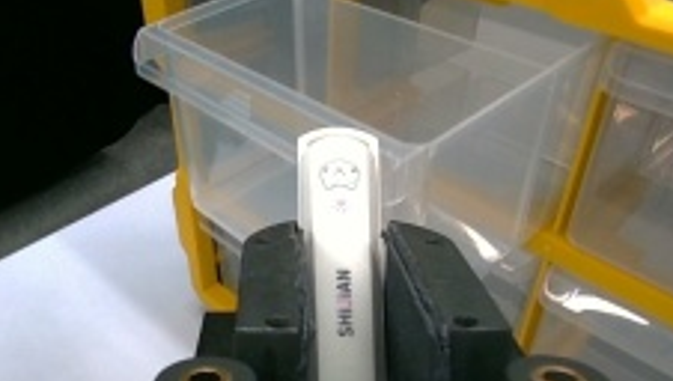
Prompt: Can you tell me whether the open drawer seen at column 254, row 46 or point column 466, row 135 is closer to the camera? Tell me briefly.
Response: Point column 466, row 135, by the look of it.

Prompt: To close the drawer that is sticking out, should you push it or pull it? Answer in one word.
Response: Push

Prompt: Can you tell how far point column 471, row 200 is from the camera? In m, please. Answer in a sentence.
Response: I'd say 0.198 m.

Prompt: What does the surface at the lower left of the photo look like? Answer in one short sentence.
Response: It is a plain, flat white surface.

Prompt: Figure out whether point column 144, row 168 or point column 180, row 183 is nearer the camera. Tell me briefly.
Response: Point column 180, row 183, it seems.

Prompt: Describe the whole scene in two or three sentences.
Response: A black gripper holds a slim, pale object with rounded corners, a small cartoon face and printed lettering on it. Behind it is a yellow-framed storage unit with clear plastic drawers, one of which is pulled open and looks empty. A white surface is visible at the left, with a dark background beyond it.

Prompt: Tell me the distance from the viewpoint to point column 251, row 37. In m, please. Tell me briefly.
Response: Depth: 0.264 m.

